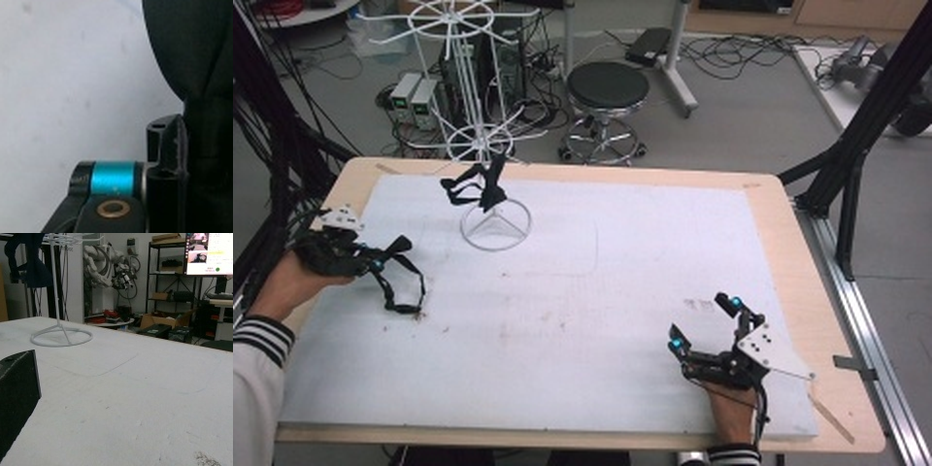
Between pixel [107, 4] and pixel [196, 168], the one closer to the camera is pixel [196, 168].
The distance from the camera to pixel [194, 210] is 0.08 meters.
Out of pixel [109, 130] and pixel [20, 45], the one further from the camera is pixel [20, 45].
